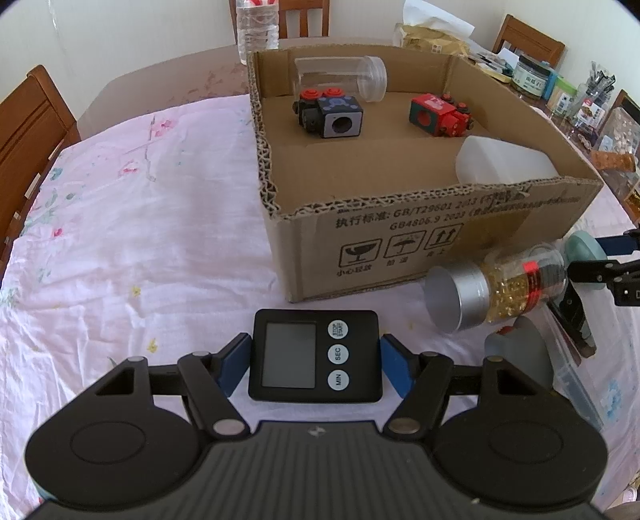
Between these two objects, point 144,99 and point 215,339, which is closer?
point 215,339

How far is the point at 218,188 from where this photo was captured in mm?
217

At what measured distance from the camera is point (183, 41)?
81.4 cm

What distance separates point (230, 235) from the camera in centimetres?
19.3

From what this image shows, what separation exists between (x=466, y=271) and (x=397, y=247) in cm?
3.9

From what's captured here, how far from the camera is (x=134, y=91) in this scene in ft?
1.181

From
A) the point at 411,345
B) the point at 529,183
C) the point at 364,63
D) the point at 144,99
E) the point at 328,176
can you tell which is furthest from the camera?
the point at 144,99

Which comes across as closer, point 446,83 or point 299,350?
point 299,350

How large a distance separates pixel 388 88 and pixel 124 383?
36.6 centimetres

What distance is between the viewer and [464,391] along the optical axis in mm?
86

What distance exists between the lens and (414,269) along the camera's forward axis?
16.7cm

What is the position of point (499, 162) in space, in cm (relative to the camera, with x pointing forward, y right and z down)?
(16.6, 12.4, -7.2)

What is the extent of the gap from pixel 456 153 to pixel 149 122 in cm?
33.1

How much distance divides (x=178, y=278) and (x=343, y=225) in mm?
116

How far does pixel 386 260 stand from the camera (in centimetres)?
15.0

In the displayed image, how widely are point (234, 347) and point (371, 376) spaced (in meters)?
0.066

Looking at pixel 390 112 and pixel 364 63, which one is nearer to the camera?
pixel 364 63

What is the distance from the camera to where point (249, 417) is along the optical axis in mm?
134

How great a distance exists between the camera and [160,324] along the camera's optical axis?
15.7 cm

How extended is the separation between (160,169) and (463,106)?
0.949 ft

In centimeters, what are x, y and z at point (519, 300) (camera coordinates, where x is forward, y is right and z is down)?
(13.5, 11.0, 1.7)

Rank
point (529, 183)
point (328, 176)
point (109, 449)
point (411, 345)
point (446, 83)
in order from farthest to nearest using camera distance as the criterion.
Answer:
1. point (446, 83)
2. point (328, 176)
3. point (411, 345)
4. point (529, 183)
5. point (109, 449)

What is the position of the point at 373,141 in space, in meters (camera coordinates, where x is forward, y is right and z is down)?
(0.229, 0.047, -0.106)
